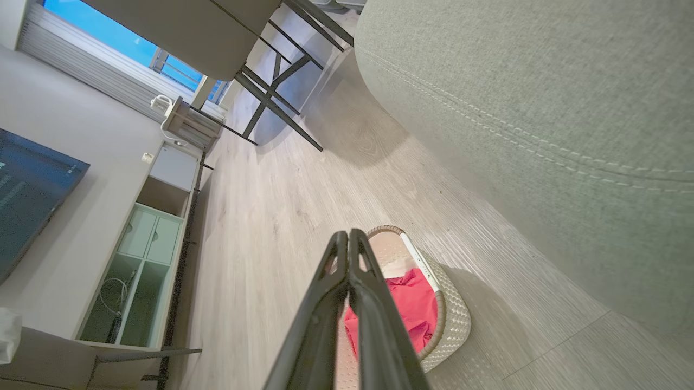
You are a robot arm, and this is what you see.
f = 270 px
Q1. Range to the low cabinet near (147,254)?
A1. The depth is 158.1 centimetres.

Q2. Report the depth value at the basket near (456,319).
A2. Close to 37.8 centimetres.

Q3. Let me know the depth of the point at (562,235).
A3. 19.6 centimetres from the camera.

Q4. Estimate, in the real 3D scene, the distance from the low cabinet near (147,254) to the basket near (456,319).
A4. 182.1 centimetres

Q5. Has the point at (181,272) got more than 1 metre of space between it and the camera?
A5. Yep

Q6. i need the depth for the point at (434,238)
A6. I'd say 57.1 centimetres.

